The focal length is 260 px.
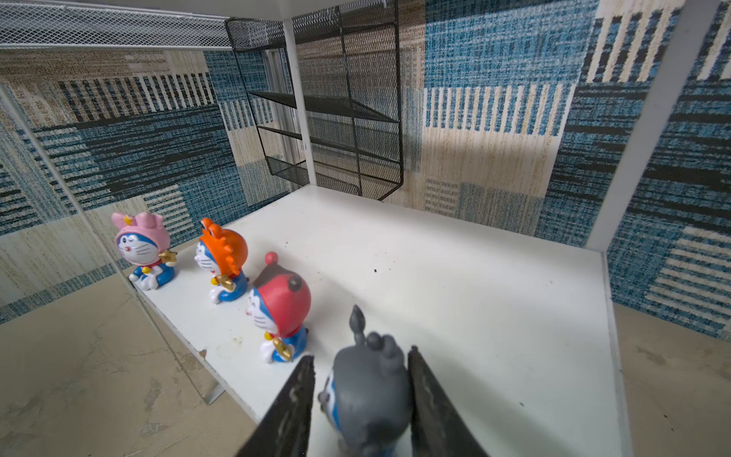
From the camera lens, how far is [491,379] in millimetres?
115

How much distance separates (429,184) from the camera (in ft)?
1.689

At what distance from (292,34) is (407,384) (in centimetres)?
30.1

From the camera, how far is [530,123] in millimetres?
368

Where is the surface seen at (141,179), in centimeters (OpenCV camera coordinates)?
(-46.8, -9.1, 54.6)

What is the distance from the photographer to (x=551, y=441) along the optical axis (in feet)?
0.310

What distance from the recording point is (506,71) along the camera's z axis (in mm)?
362

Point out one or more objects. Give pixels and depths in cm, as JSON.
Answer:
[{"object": "red-hooded toy", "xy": [283, 304], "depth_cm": 10.8}, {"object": "grey toy", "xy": [367, 387], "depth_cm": 7.3}]

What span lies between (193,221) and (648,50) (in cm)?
82.9

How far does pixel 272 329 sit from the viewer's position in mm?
114

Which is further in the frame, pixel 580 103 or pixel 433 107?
pixel 433 107

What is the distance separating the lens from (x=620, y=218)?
0.169 meters

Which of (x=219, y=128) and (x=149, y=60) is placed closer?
(x=149, y=60)

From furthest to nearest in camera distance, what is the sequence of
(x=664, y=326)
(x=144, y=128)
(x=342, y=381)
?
(x=144, y=128) → (x=664, y=326) → (x=342, y=381)

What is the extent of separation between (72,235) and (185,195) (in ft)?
0.657

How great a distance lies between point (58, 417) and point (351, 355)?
1.346ft

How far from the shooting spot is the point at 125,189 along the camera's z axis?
0.531 m

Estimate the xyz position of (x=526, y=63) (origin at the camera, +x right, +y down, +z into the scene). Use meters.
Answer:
(0.221, -0.203, 0.344)
